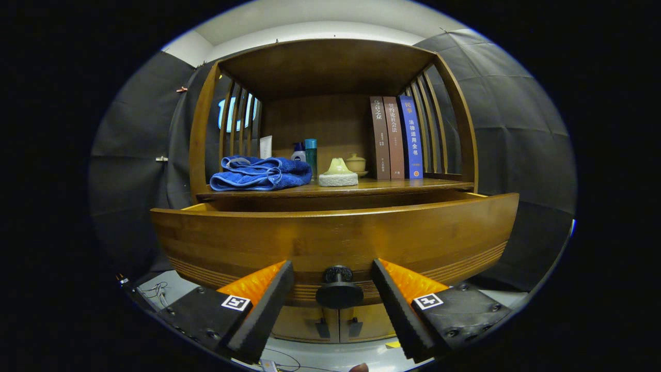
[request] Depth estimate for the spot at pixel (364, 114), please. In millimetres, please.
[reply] 556 mm from the camera.
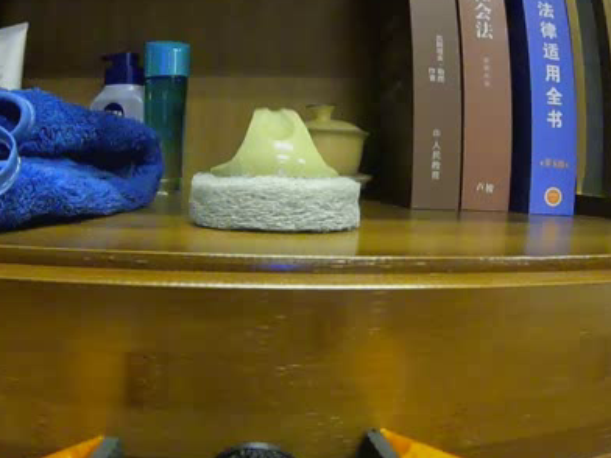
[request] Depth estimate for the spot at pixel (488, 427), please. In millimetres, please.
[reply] 148 mm from the camera.
